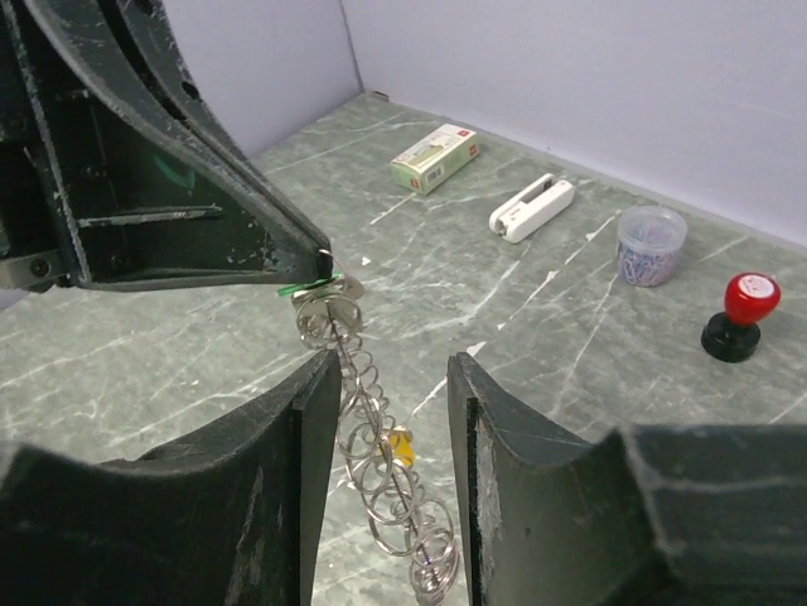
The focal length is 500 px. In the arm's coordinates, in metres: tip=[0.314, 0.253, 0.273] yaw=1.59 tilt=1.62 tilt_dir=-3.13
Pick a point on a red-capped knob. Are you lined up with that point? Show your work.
Red-capped knob: at (752, 293)
Where the gripper would land, going straight down: (470, 577)
Error right in the picture ~ 0.231 m
Error up in the picture ~ 0.168 m
Picture right, in the arm's axes = (cos(yaw), sin(yaw)) = (cos(1.59), sin(1.59)) = (-0.019, 1.000)
Picture up, in the arm's axes = (-sin(yaw), cos(yaw)) = (-1.000, -0.019)
Move = error right * picture right + error up * picture up = 0.231 * (-0.019, 1.000) + 0.168 * (-1.000, -0.019) = (-0.172, 0.228) m
Goal = tip + move = (0.314, 0.253) + (-0.172, 0.228) = (0.142, 0.481) m
Length of the move = sqrt((-0.172)**2 + 0.228**2) = 0.286 m
Lined up (within 0.02 m)? 0.286 >= 0.02, so no
